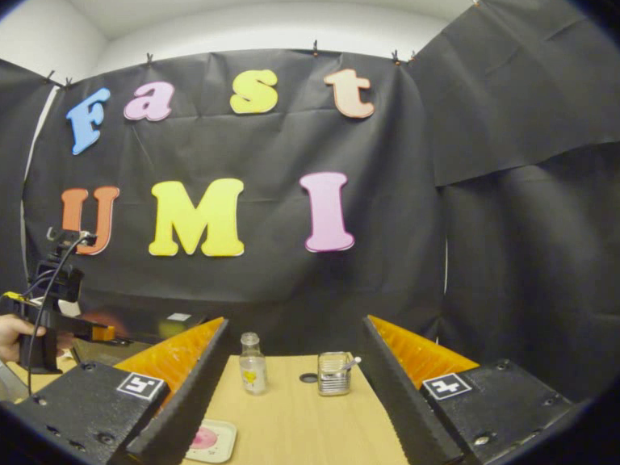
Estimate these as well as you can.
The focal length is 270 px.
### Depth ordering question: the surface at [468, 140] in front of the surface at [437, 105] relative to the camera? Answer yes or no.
Yes

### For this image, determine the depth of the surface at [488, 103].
557 millimeters

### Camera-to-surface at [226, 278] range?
820 millimeters

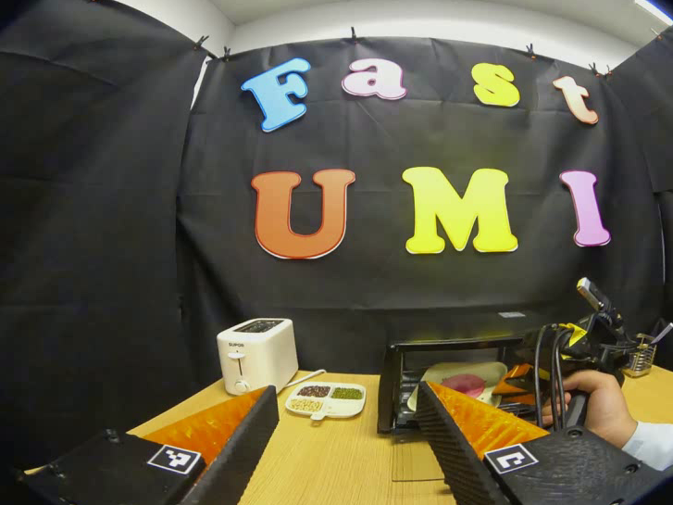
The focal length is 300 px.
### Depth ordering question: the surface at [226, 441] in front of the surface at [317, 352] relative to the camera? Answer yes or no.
Yes

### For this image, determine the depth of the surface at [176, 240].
819 millimeters

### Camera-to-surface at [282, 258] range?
825 millimeters

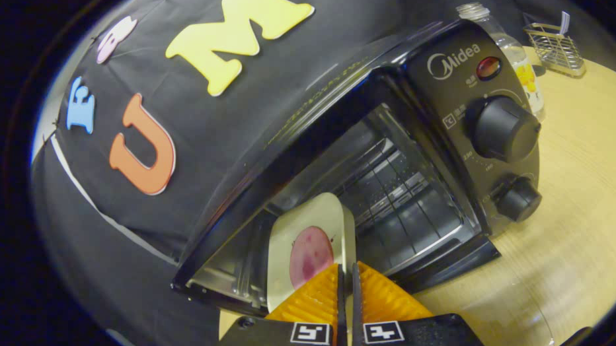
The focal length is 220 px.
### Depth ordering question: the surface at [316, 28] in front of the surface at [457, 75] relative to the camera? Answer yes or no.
No

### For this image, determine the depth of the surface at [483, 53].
52 millimeters

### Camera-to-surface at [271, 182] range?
105 millimeters

